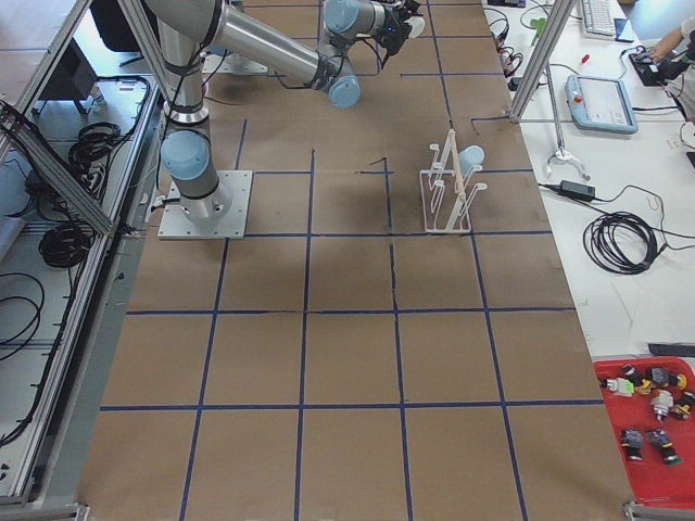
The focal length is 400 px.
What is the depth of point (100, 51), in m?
2.892
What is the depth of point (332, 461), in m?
0.887
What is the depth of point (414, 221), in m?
1.198
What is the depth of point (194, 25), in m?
0.747
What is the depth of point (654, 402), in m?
0.995
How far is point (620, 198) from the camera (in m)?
1.329
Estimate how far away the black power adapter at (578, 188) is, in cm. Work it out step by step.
Endpoints: (560, 184), (595, 193)
Physical size ≈ 11.5 cm
Size in the image = √((595 − 560)² + (193 − 184)²) = 36 px
Depth = focal length × physical size / size in the image = 400 × 11.5 / 36 = 127.8 cm
